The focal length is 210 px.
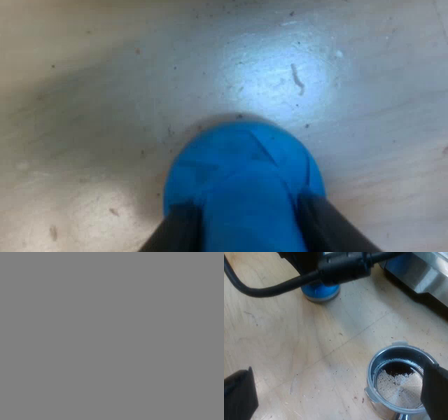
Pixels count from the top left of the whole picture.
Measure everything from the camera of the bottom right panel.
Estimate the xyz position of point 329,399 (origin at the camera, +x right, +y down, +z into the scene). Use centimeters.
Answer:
(-0.9, 5.7, 20.4)

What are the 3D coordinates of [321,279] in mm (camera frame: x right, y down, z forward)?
(-11, -39, 137)

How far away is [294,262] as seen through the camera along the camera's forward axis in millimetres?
214

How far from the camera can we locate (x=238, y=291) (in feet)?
0.948

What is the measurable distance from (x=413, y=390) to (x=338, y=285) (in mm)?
150

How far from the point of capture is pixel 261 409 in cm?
20.4

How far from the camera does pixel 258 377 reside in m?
0.222

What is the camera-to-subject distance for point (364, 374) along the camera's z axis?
8.41 inches

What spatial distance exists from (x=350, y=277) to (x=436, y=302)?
154mm

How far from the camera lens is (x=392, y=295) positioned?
263mm

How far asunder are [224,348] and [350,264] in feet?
0.616

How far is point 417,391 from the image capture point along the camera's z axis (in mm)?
201

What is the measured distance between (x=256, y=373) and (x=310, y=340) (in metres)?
0.066

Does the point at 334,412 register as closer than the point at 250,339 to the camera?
Yes

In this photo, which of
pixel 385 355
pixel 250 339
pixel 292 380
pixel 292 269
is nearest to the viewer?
pixel 385 355

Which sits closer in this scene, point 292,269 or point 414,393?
point 414,393

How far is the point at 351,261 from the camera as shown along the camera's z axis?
0.413ft
